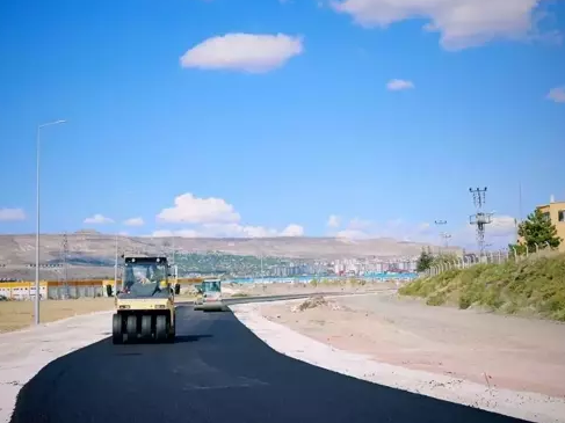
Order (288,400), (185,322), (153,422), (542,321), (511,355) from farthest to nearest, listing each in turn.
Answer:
(185,322), (542,321), (511,355), (288,400), (153,422)

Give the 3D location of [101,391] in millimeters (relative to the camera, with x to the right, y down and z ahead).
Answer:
(-3653, 3630, 14942)

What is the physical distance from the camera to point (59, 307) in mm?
75048

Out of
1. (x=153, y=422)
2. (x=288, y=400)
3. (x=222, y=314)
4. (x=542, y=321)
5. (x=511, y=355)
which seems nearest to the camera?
(x=153, y=422)

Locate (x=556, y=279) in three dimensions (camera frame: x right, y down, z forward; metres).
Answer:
(15.22, 3.81, 41.82)

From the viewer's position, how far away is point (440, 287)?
67562 millimetres

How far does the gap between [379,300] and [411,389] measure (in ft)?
210

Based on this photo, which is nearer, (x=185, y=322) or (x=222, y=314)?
(x=185, y=322)

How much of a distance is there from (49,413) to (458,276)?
184 ft

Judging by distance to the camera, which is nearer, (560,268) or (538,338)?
(538,338)

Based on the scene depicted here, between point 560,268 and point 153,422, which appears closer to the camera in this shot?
point 153,422

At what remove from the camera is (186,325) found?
4187 centimetres

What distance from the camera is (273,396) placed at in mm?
13699

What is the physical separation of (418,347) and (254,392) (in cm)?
1298

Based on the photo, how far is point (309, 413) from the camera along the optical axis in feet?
38.7

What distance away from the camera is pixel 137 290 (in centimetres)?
2728

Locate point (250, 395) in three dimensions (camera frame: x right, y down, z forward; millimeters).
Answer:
(-608, 3452, 13908)

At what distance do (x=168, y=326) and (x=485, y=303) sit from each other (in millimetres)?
27585

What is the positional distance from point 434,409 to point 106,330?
93.2 feet

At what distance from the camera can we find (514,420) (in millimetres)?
11217

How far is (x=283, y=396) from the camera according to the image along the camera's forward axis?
1368 centimetres

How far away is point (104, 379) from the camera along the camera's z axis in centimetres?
1688

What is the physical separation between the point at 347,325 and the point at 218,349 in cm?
1613
